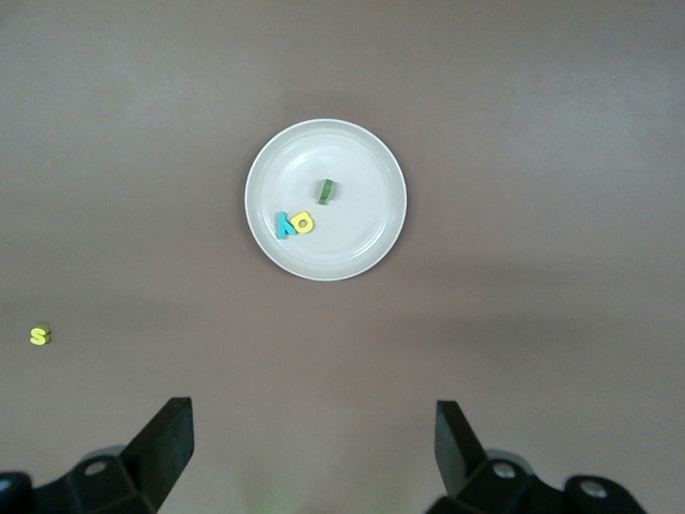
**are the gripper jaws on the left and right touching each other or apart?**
apart

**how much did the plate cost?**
can't tell from the photo

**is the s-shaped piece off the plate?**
yes, it's lying on the surface away from the plate.

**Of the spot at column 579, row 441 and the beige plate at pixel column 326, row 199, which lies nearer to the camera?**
Of the two, the spot at column 579, row 441 and the beige plate at pixel column 326, row 199, the one nearest the camera is the beige plate at pixel column 326, row 199.

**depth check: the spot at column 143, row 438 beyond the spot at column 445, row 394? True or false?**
False.

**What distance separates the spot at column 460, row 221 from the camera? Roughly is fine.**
The distance from the camera to the spot at column 460, row 221 is 541mm.

